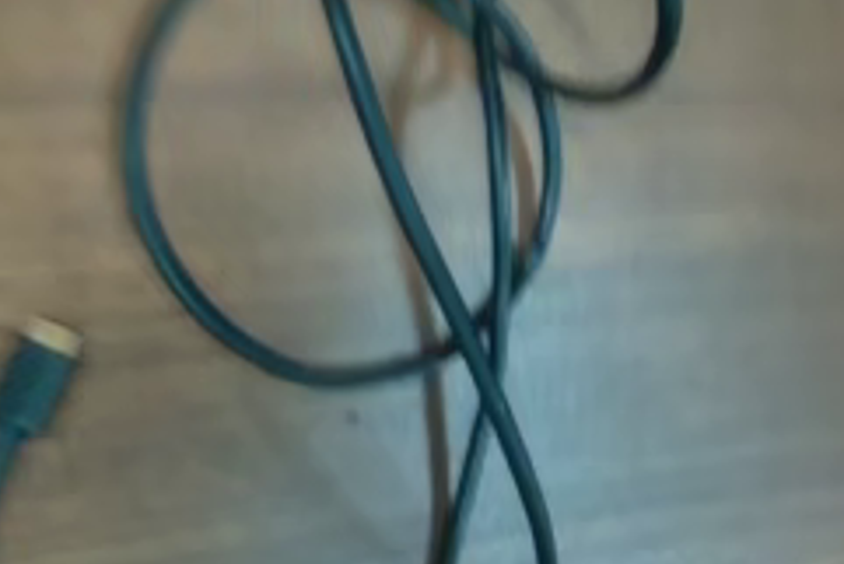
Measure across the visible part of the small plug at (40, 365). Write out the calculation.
True size ≈ 2.9 cm
Opposite edges: (9, 434), (59, 326)
Size in pixels = √((59 - 9)² + (434 - 326)²) = 119 px
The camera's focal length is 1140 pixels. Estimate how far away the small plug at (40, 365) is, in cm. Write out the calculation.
Distance = focal length × true size / size in pixels = 1140 × 2.9 / 119 = 27.8 cm
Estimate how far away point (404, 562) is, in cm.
33.1
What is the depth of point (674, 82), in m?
0.38
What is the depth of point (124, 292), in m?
0.29
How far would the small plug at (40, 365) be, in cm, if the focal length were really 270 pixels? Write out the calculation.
Distance = focal length × true size / size in pixels = 270 × 2.9 / 119 = 6.6 cm
